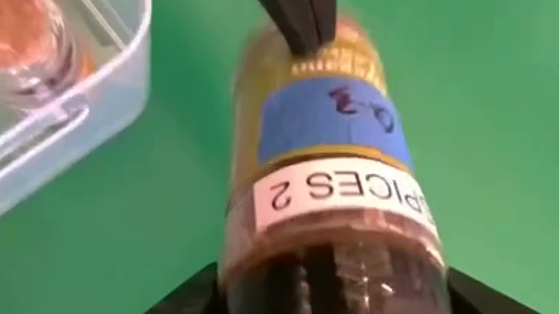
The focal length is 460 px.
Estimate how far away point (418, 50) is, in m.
0.258
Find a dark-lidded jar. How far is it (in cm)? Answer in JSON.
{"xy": [332, 263], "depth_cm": 7.6}
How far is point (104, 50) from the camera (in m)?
0.231
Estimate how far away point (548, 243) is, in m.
0.257
